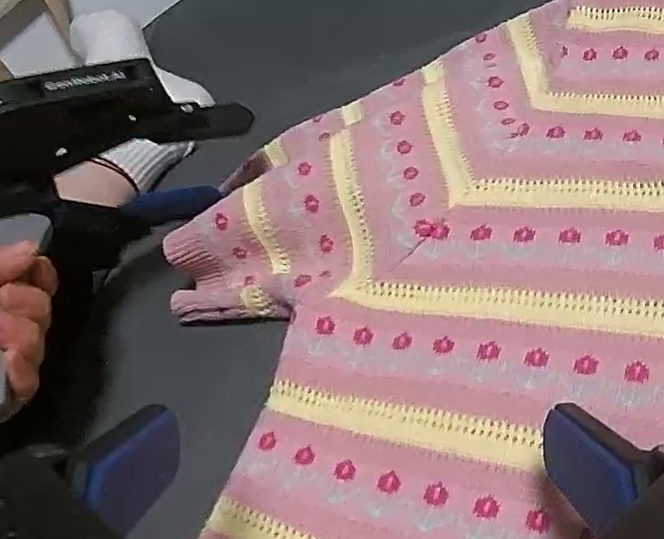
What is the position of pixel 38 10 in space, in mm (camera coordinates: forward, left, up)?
(700, 344, 297)

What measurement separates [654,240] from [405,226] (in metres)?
0.098

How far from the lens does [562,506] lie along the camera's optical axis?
16.4cm

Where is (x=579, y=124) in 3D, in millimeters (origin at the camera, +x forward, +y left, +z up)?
(258, -99, 58)

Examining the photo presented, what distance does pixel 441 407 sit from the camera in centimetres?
20.6

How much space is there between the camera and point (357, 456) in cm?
20.9

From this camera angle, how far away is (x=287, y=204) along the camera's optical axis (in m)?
0.294

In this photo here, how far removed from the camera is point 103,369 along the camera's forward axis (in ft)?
1.053

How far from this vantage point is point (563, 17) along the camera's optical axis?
0.303m

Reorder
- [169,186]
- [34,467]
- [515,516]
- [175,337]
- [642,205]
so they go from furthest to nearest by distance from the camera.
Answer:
[169,186]
[175,337]
[642,205]
[515,516]
[34,467]

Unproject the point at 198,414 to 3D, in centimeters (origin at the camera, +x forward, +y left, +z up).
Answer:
(26.6, 5.4, -5.8)

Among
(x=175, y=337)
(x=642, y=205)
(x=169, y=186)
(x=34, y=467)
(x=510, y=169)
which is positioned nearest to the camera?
(x=34, y=467)

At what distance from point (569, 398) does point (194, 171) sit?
319mm

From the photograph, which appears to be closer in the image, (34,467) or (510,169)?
(34,467)

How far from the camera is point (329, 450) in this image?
0.708 ft

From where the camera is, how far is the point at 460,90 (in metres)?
0.311

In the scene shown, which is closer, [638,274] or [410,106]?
[638,274]

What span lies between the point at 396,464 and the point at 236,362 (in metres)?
0.101

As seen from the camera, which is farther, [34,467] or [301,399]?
[301,399]

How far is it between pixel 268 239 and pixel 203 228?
0.034 meters

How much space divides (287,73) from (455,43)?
0.139m

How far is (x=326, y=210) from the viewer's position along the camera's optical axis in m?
0.288

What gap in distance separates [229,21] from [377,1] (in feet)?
0.693
